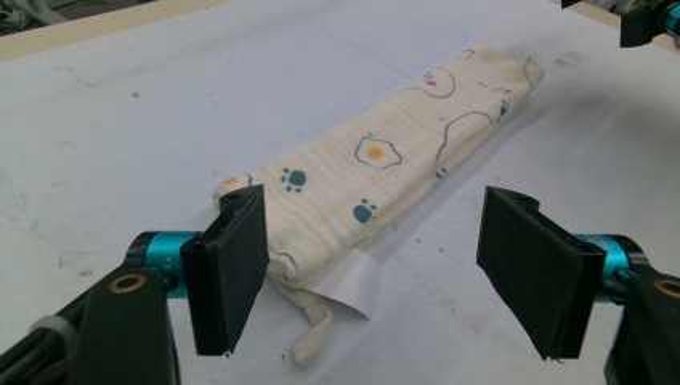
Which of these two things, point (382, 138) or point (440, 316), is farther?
point (382, 138)

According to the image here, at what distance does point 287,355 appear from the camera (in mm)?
159

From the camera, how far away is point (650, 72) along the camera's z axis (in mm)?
378

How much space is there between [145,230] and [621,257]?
20.3cm

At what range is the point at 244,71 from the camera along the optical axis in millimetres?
291

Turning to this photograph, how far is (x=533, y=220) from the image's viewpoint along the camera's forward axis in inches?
3.21

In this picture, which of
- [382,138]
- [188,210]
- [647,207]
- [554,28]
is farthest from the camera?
[554,28]

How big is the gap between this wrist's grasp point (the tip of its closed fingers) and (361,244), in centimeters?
8.1

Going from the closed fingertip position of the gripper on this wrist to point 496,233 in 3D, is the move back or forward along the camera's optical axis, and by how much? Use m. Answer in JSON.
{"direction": "back", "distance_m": 0.018}

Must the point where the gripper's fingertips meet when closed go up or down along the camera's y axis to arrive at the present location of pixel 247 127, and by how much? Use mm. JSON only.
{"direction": "up", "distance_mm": 54}

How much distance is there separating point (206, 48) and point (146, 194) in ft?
0.537

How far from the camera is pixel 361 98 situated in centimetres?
28.6

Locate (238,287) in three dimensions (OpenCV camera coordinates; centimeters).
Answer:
(-2.4, 2.2, 8.1)

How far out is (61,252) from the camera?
0.176m

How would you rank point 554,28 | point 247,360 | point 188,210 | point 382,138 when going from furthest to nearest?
point 554,28, point 382,138, point 188,210, point 247,360

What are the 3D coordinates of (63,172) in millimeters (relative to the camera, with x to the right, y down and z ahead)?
(-166, -12, 206)

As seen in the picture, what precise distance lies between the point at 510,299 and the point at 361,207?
0.105 m

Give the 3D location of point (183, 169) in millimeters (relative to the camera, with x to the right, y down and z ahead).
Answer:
(-99, -15, 219)

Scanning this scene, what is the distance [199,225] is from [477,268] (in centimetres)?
16.0

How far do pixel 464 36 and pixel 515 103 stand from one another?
0.143 meters

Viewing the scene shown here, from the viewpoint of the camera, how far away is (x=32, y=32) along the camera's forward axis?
29.5cm

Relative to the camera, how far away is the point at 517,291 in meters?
0.086

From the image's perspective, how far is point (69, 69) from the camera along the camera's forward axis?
266mm

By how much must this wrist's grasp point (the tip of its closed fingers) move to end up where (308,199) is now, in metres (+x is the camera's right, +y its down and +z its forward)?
(-0.026, -0.004, 0.073)

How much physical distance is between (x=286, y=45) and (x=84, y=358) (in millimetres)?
319

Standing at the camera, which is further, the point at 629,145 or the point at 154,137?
the point at 629,145

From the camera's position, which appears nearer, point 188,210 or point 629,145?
point 188,210
